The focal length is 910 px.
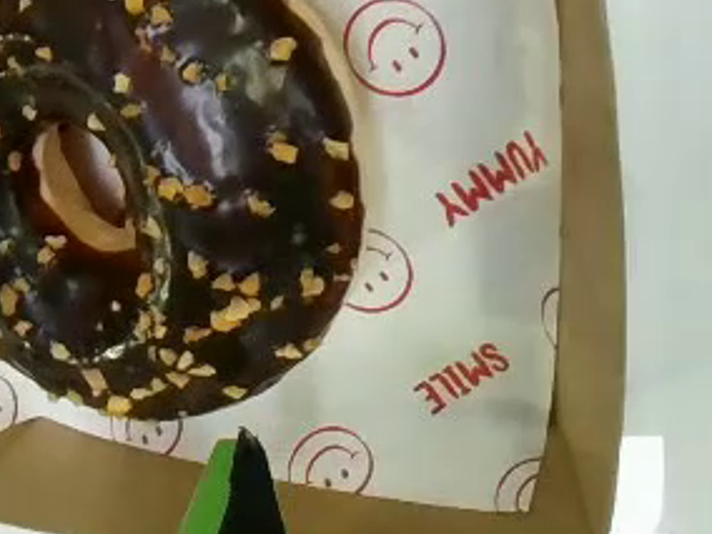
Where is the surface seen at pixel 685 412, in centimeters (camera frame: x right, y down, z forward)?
(6.6, 3.0, 17.4)

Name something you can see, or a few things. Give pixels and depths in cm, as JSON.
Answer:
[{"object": "cardboard box", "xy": [570, 189], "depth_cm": 14.9}]

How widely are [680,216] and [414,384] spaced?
6.3cm

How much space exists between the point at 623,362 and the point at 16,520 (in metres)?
0.14

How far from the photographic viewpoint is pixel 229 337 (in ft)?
0.47

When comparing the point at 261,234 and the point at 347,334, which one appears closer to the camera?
the point at 261,234

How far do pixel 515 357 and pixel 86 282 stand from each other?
0.08 m

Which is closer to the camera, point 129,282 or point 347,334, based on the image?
point 129,282

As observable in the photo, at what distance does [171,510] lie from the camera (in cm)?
19.1

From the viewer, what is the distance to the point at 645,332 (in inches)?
6.55

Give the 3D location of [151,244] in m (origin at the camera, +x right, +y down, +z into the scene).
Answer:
(-0.032, -0.003, 0.138)

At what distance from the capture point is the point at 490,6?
0.14 meters

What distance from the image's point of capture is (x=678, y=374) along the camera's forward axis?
0.17 m

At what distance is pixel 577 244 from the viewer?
15.0 centimetres

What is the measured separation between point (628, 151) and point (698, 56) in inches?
0.81

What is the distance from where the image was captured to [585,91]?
135 millimetres

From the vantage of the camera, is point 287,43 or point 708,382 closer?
point 287,43

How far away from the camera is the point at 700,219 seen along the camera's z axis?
0.15m
